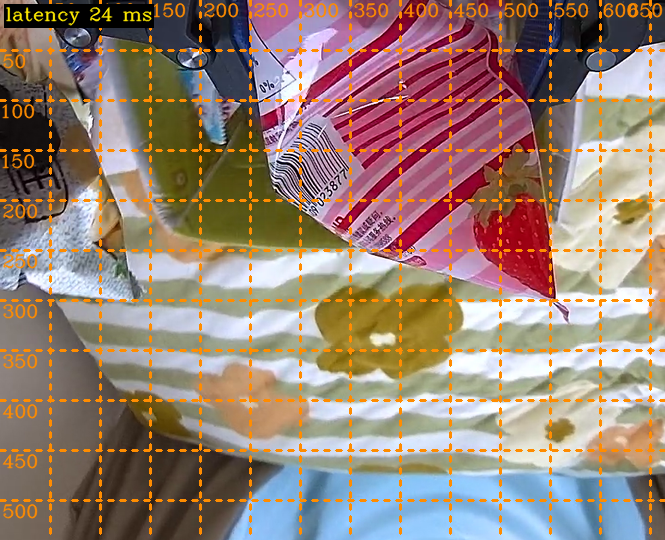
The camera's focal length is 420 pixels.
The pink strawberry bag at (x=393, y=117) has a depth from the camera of 8.9 cm.
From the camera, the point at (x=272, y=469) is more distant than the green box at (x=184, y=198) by 93.8 cm.
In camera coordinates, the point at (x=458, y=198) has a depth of 9.0 cm.
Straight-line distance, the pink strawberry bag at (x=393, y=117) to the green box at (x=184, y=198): 23.1 cm.
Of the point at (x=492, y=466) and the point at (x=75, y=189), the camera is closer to the point at (x=75, y=189).
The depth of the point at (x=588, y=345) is 66.8 cm.
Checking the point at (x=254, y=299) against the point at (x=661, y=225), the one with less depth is the point at (x=661, y=225).
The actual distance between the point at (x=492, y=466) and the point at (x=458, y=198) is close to 101.4 cm.
